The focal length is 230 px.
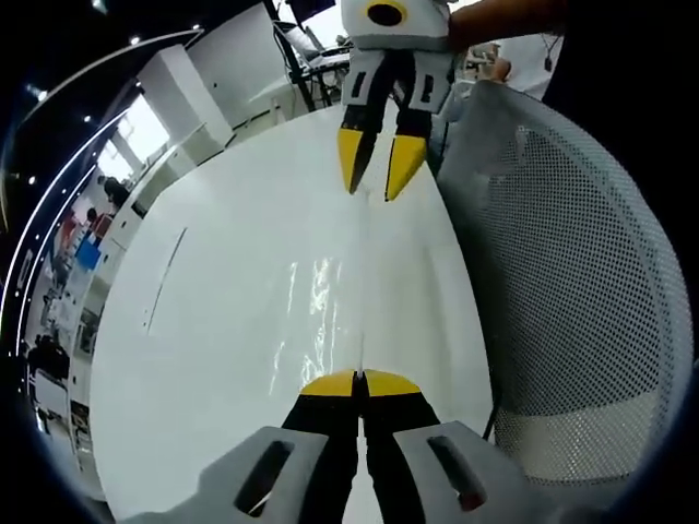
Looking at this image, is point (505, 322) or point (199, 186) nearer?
point (505, 322)

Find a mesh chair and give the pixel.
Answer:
(567,284)

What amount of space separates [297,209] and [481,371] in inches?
13.60

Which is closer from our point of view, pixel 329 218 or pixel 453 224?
pixel 453 224

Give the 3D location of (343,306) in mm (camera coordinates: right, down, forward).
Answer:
(-13, 48, 251)

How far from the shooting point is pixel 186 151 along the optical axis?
2460 millimetres

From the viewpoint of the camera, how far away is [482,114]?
0.199 metres

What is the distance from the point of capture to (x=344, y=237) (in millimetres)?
305

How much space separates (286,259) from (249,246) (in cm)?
9.4

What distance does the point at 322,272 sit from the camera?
284mm

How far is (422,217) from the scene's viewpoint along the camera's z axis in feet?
0.941

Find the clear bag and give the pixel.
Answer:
[328, 318]

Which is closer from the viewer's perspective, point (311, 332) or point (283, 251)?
point (311, 332)

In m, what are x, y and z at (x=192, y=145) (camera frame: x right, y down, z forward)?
(-2.568, -1.844, 2.622)

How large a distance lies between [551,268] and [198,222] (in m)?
0.664

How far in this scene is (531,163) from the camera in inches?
5.96

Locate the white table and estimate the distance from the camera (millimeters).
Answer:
(220, 284), 328 millimeters

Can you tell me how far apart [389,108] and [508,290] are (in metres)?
0.557

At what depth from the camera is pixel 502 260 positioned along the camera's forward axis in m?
0.203

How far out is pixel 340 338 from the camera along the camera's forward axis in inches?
9.09
